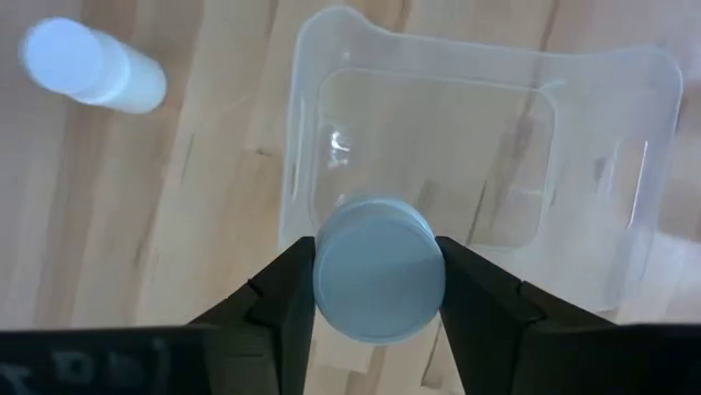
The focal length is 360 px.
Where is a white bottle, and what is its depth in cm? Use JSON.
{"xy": [85, 66], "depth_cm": 17.4}
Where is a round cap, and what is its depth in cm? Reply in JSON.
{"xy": [378, 262], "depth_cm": 8.9}
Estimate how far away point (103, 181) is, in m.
0.247
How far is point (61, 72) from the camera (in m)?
0.172
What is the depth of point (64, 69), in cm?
17.2
